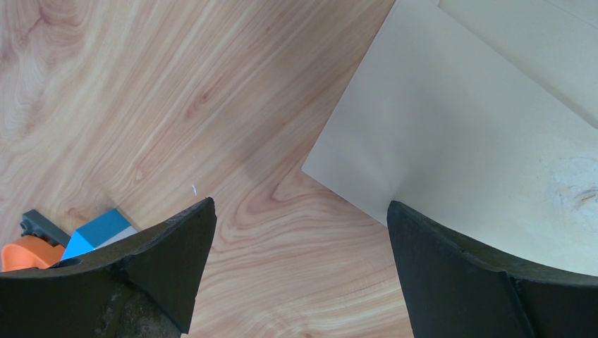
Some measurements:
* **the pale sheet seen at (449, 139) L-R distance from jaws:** 6.3 centimeters right
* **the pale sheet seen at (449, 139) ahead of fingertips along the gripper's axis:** 1.2 centimeters
